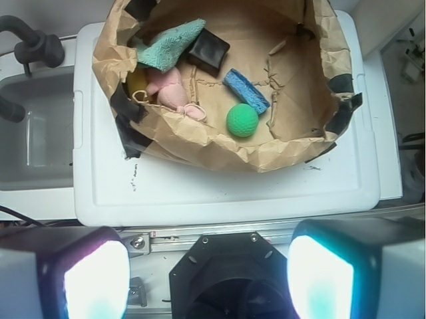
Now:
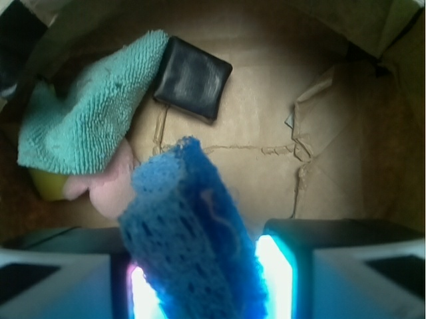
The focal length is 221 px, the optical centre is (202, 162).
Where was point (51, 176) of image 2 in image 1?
[139, 83]
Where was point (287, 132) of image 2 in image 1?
[265, 73]
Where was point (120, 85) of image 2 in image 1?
[181, 37]
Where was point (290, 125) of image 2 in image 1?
[267, 69]
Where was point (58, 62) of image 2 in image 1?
[144, 30]
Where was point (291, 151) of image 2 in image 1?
[268, 83]
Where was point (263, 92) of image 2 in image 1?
[251, 53]
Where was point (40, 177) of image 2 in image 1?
[132, 84]
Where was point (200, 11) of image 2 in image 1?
[217, 10]
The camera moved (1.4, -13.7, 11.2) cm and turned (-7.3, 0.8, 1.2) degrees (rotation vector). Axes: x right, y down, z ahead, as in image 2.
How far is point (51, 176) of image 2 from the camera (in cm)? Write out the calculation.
Same point in image 1: (139, 83)
Lens distortion: too large to triangulate
Depth by eye ~ 13.4 cm
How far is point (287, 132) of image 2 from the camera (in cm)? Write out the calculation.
Same point in image 1: (265, 73)
Lens distortion: small
Without the rotation = (265, 73) rotated by (7.3, -0.8, -1.2) degrees = (263, 37)
Parallax in y = 37 - 132 = -95 px
Pixels from centre = 37 - 162 = -125 px
Depth = (focal length * move down - pixels from centre * move ahead) / parallax = (221 * (-13.7) - (-125) * 11.2) / (-95) = (-3027.7 - (-1400)) / (-95) = -1627.7 / (-95) = 17.1 cm
